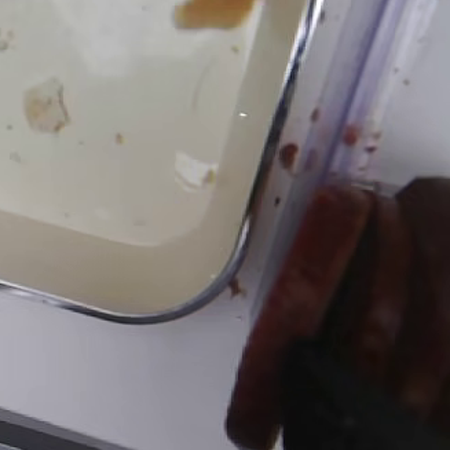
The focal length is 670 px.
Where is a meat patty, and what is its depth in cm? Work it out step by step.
Location: (300, 295)
Edge pixels: (239, 446), (346, 187)
Size in the image = sqrt((346 - 239)**2 + (446 - 187)**2) = 280 px
Real size ~ 5.5 cm
Depth = focal length * real size / size in the image = 670 * 5.5 / 280 = 13.2 cm
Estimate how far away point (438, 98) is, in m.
0.160
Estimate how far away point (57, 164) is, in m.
0.183
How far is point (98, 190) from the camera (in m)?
0.183
